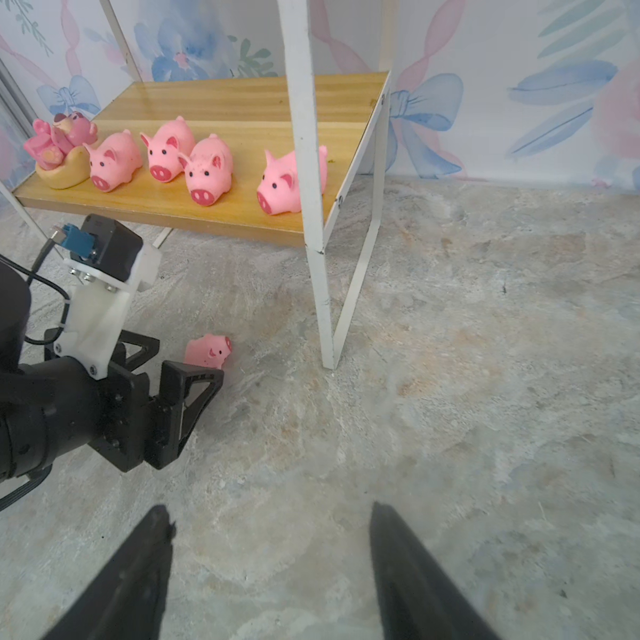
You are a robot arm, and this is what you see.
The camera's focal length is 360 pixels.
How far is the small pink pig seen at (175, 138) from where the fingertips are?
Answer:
About 25.4 centimeters.
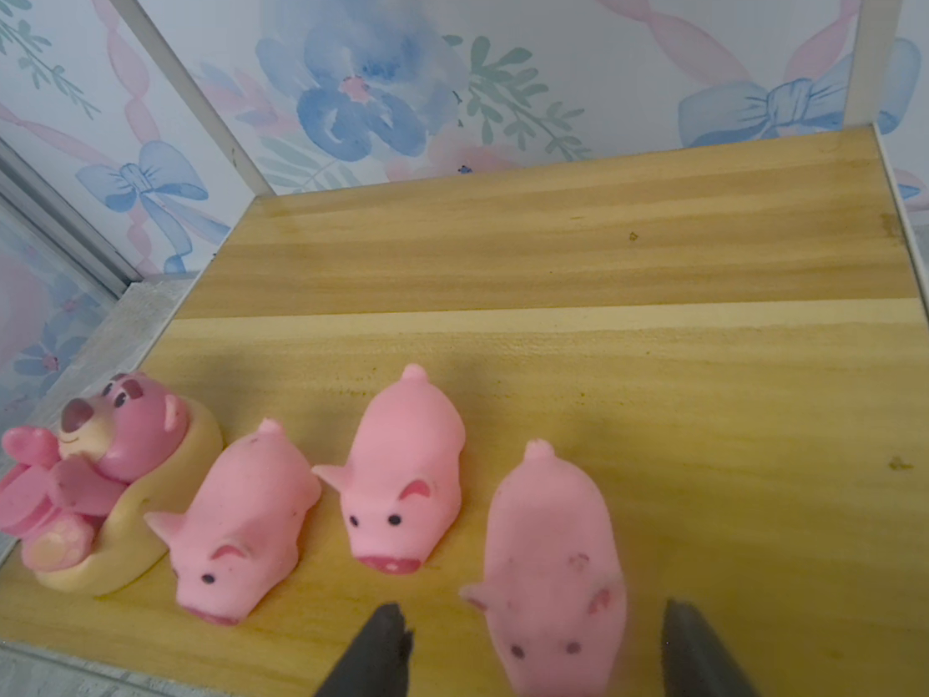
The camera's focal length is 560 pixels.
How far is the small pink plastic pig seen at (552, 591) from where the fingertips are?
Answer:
About 1.8 centimeters.
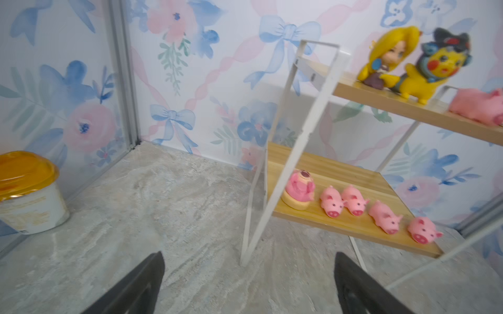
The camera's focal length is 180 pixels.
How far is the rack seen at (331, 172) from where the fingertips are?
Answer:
About 33.4 centimeters.
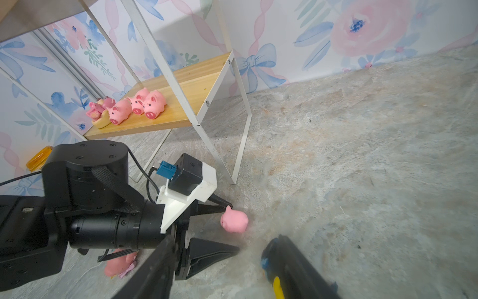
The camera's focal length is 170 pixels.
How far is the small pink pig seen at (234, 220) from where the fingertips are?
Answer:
About 16.7 centimeters.
